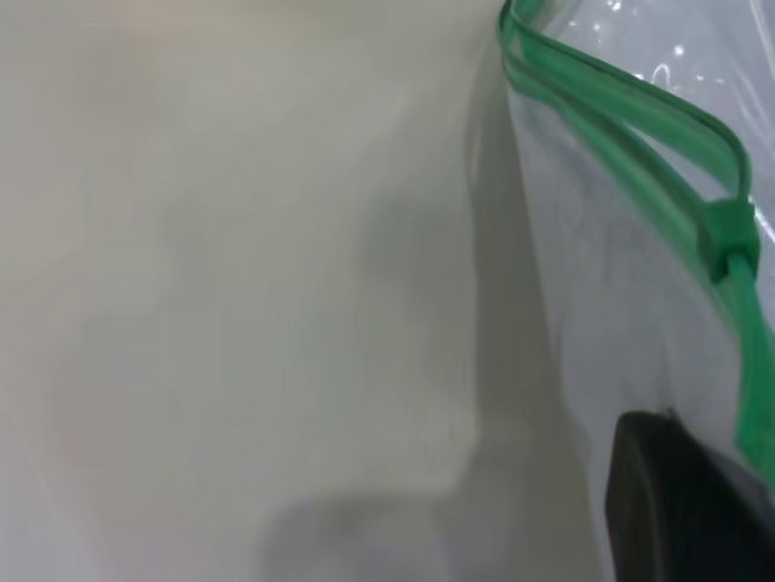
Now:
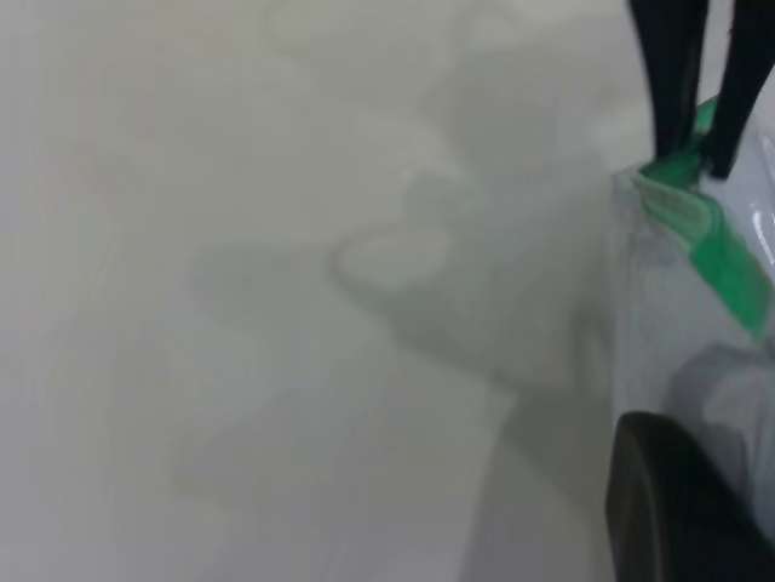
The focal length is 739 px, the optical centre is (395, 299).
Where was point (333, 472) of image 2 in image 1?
[183, 306]
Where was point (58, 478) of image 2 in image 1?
out of view
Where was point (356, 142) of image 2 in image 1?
out of view
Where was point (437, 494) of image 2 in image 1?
[308, 313]
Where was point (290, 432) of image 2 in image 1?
[123, 267]
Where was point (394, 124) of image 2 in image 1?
out of view
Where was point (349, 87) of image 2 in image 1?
out of view
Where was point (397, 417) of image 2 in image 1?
[252, 232]
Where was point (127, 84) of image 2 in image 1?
out of view
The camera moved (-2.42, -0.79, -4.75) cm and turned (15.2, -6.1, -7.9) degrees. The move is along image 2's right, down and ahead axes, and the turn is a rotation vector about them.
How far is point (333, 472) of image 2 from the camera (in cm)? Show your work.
Same point in image 1: (183, 306)
Lens distortion: small
With the camera's turn undone = (183, 306) rotated by (-15.2, 6.1, 7.9) degrees = (248, 479)
Disparity in x = 248 − 333 = -85 px
Pixels from centre = 248 − 395 = -147 px
Depth = (focal length × move right − pixels from centre × move ahead) / disparity = (739 × (-2.42) − (-147) × (-4.75)) / (-85) = (-1788.38 − 698.25) / (-85) = -2486.63 / (-85) = 29.3 cm
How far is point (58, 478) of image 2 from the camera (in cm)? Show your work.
Same point in image 1: out of view, so can't triangulate
Depth by eye ≈ 29.6 cm
